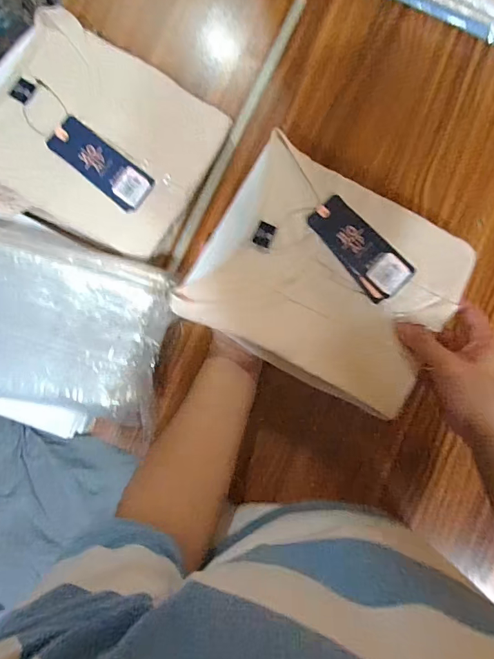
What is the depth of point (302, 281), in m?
0.436
